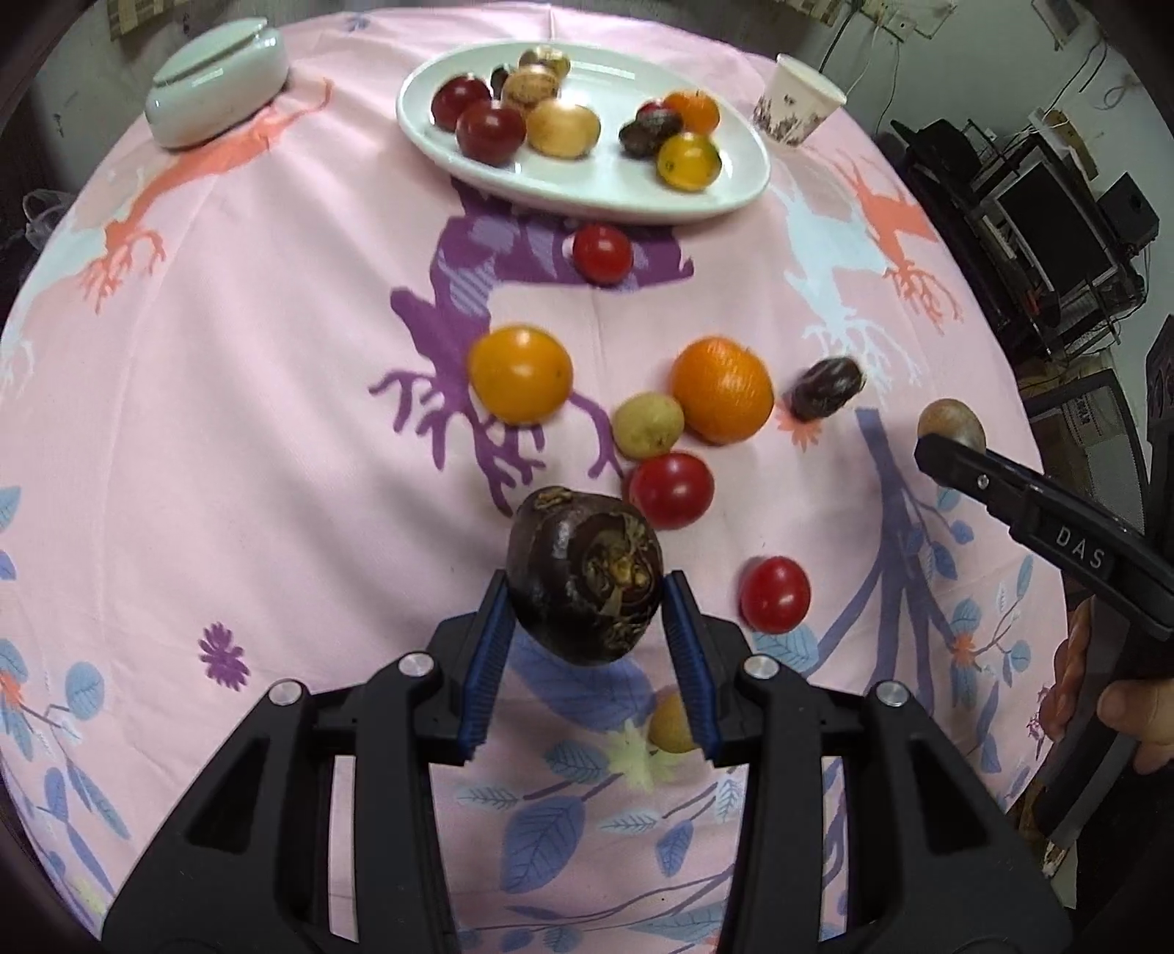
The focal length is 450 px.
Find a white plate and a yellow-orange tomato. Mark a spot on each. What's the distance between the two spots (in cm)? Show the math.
White plate: at (613, 187), depth ≈ 23.3 cm
Yellow-orange tomato: at (519, 372), depth ≈ 15.7 cm
Difference in the image plane ≈ 13.9 cm
Depth difference = 23.3 - 15.7 = 7.6 cm
Straight-line distance = sqrt(difference in the image plane^2 + depth difference^2) = sqrt(13.9^2 + 7.6^2) = 15.8 cm
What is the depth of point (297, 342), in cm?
16.8
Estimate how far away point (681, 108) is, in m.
0.250
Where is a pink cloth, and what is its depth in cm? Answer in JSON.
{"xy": [254, 478], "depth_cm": 14.8}
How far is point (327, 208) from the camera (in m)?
0.189
